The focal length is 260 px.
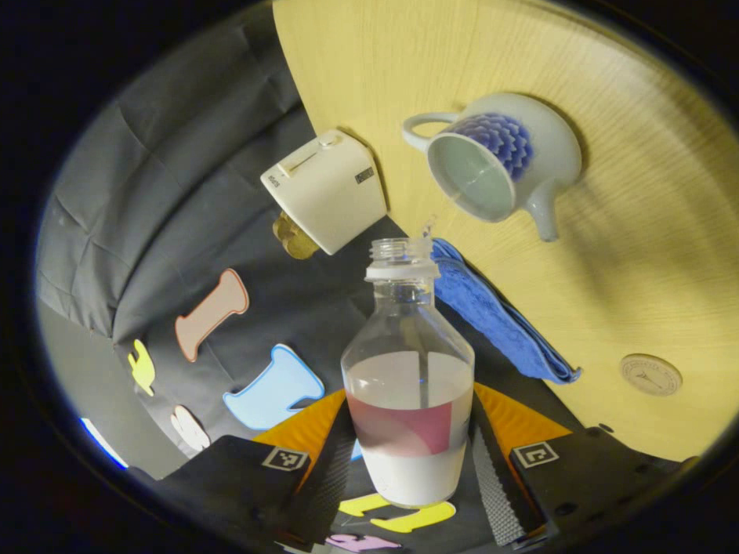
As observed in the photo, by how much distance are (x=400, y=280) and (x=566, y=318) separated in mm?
299

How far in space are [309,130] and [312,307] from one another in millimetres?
466

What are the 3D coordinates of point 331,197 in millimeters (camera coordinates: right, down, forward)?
(-61, -138, 366)

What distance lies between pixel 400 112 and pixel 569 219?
0.208 metres

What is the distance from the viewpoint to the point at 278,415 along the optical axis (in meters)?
0.499

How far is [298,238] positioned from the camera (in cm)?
43.4

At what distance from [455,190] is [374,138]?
0.732ft

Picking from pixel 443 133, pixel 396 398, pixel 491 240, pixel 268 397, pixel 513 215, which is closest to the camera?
pixel 396 398

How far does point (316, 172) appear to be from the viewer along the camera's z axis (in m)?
0.325

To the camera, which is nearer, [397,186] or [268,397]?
[397,186]

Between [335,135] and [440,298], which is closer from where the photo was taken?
[335,135]

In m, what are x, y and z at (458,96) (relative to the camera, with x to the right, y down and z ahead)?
(0.062, -0.163, 0.139)

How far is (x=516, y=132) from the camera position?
0.297ft

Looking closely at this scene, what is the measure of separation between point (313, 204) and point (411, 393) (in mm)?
334

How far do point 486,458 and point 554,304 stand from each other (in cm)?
29.0

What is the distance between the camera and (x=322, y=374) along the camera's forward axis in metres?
0.512

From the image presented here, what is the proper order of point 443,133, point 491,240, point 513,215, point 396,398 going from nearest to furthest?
point 396,398, point 443,133, point 513,215, point 491,240

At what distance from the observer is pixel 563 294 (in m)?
0.234

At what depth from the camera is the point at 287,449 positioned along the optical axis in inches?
2.73

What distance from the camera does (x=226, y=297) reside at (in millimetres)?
591

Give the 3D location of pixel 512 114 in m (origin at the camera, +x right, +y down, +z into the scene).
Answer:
(0.073, -0.102, 0.090)

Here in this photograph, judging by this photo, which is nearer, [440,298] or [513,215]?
[513,215]

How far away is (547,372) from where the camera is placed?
35.3 centimetres
